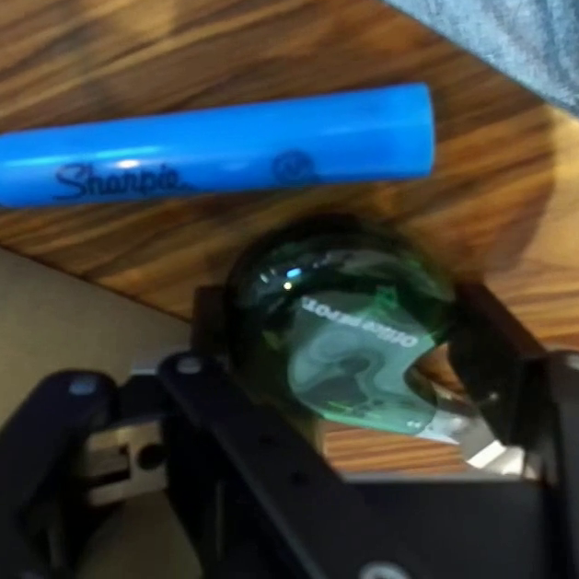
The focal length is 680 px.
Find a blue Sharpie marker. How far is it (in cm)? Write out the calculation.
Position in the image: (194, 145)
Endpoints: (149, 116), (158, 198)
Apparent size = √((158 - 149)² + (198 - 116)²) = 82 px
Real size ≈ 1.7 cm
Distance = focal length · real size / apparent size = 680 · 1.7 / 82 = 14.1 cm
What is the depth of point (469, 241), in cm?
15.7
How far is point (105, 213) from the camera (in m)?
0.163
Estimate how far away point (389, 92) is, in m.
0.131
